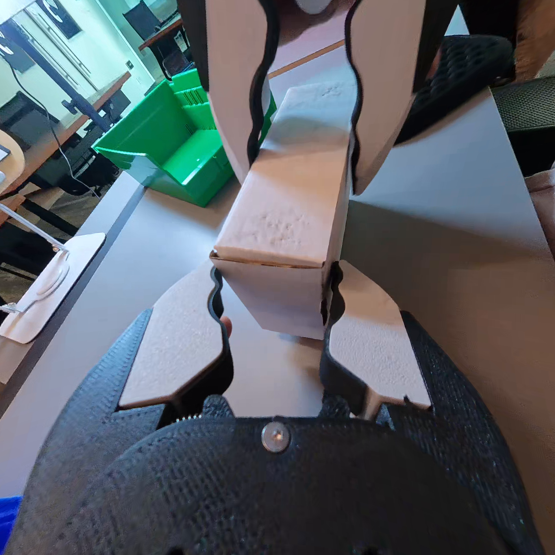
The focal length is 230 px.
whats closer to the camera the grey table at (150, 270) or the open green bin at (180, 150)
the grey table
For this image, determine the depth of the closed white mailer box at (285, 210).
0.108 m
What's the distance to the surface at (19, 379) from the camera position?
0.334 m
Out of the surface at (197, 277) and the surface at (528, 173), which one is the farther away?
the surface at (528, 173)
